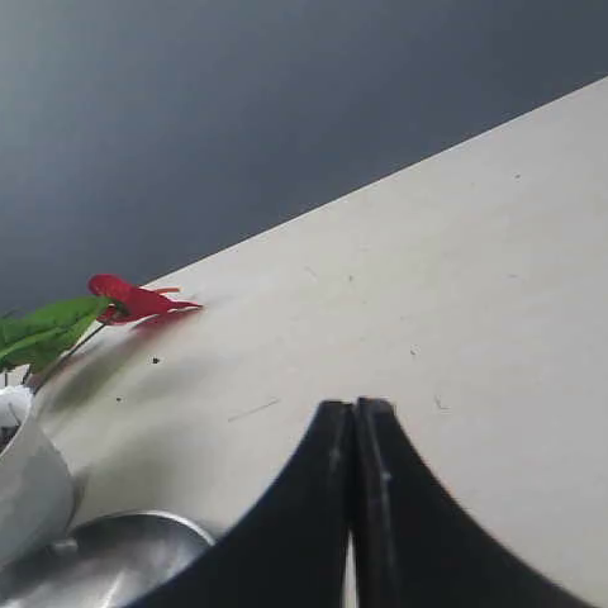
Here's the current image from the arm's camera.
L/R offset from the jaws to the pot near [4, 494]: left: 21.5 centimetres
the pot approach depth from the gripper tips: 21.9 centimetres
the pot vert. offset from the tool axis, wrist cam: down: 18.9 centimetres
